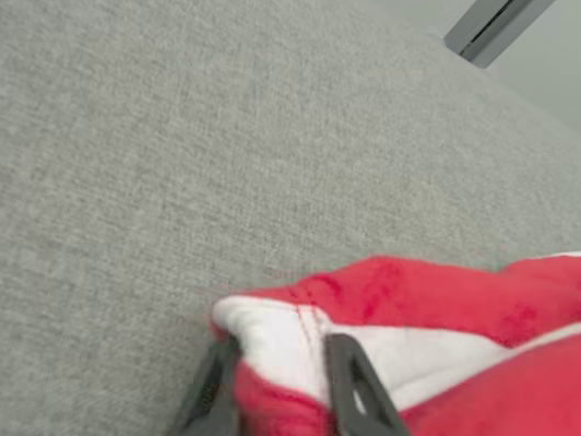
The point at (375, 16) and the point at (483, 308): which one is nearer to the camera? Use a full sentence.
In the depth comparison of the point at (375, 16) and the point at (483, 308), the closer one is the point at (483, 308).
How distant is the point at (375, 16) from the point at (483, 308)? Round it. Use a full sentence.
The vector from the point at (483, 308) to the point at (375, 16) has a length of 18cm.
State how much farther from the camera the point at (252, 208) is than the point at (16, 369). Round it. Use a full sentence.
Subtracting the depth of the point at (16, 369) from that of the point at (252, 208) gives 5cm.
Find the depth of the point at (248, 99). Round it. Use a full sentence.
The z-distance from the camera to the point at (248, 99) is 17cm.
